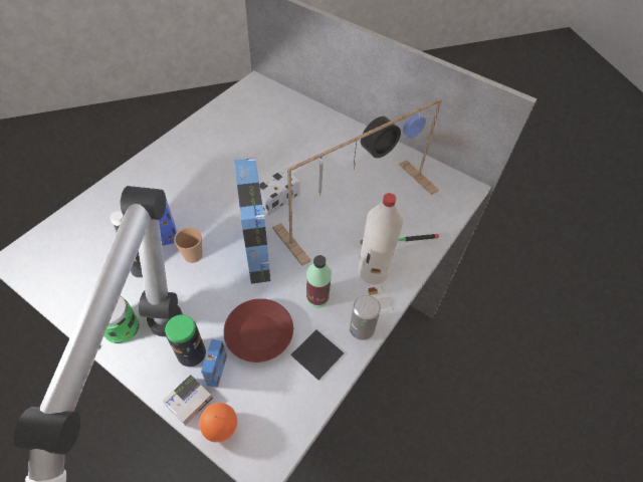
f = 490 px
additional distance the box @ x=277, y=191 beyond the can @ x=364, y=317: 0.3 metres
closest between the surface at x=422, y=399 and the surface at x=319, y=305: the surface at x=319, y=305
the surface at x=347, y=354 distance from viewpoint: 1.2 metres
the surface at x=445, y=295 range from camera: 2.4 metres
